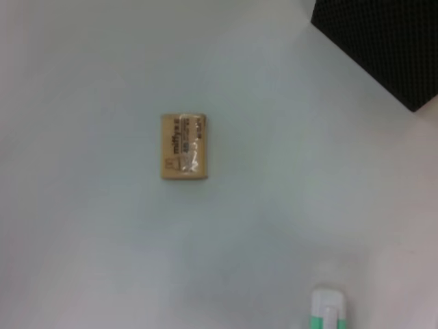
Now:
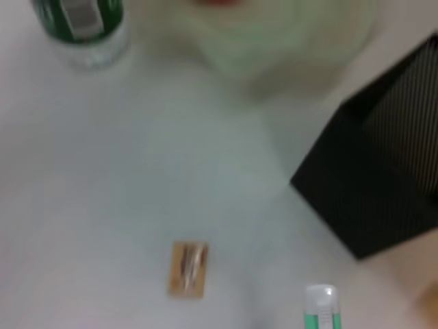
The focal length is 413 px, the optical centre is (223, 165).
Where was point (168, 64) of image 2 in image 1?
out of view
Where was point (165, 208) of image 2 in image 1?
[149, 76]
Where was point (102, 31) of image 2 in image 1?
out of view
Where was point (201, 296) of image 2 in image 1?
[206, 178]
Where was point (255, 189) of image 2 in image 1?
[264, 35]
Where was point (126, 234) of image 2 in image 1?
[104, 113]
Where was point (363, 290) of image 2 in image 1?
[420, 150]
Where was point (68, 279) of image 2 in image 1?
[42, 175]
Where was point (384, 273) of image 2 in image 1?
out of view
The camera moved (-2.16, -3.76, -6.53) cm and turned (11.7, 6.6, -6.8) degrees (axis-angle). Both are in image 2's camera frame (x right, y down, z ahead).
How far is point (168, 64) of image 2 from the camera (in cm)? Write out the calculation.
In image 1: out of view, so can't triangulate
Depth by eye ~ 32.1 cm
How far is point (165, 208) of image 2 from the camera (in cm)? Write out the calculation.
In image 1: (149, 76)
Lens distortion: small
Corrected for the turn = (149, 76) rotated by (-11.7, -6.6, 6.8) degrees = (107, 149)
Parallax in y = 149 - 208 = -59 px
Pixels from centre = 149 - 165 = -16 px
Depth = (focal length * move down - pixels from centre * move ahead) / parallax = (413 * (-3.76) - (-16) * (-6.53)) / (-59) = (-1552.88 - 104.48) / (-59) = -1657.36 / (-59) = 28.1 cm
